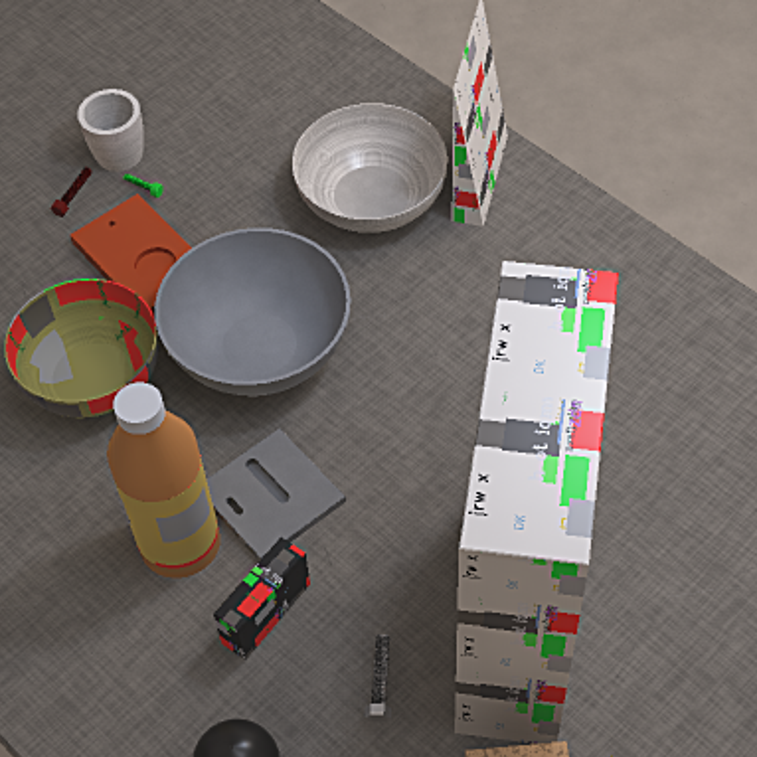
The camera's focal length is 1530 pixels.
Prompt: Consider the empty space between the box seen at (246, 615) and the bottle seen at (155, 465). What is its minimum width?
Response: 1.8 in

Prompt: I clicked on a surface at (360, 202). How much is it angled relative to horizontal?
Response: 0 deg

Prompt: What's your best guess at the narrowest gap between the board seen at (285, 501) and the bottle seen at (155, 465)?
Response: 0.2 in

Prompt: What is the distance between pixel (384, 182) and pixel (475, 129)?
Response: 4.2 in

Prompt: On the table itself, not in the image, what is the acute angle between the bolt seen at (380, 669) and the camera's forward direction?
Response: 7 deg

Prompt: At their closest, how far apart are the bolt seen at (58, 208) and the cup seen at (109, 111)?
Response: 0.4 in

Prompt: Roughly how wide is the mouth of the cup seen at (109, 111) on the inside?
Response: 1.6 in

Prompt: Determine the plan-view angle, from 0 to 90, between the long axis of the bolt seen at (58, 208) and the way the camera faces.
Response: 28 deg

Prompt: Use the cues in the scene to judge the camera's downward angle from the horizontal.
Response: 55 deg

